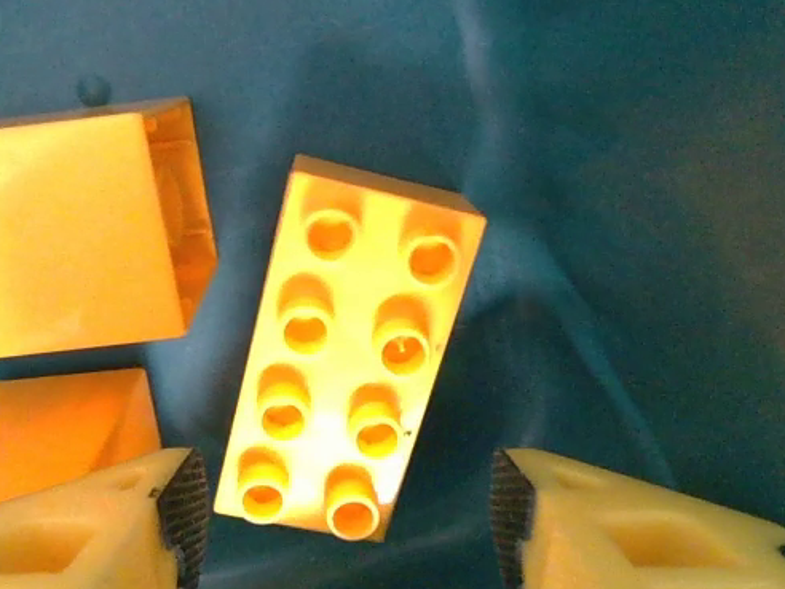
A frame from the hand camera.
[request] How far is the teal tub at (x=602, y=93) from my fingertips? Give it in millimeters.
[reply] 65mm
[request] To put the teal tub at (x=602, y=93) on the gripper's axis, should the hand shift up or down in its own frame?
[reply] up
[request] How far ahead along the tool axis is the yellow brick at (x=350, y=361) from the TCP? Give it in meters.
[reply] 0.017m
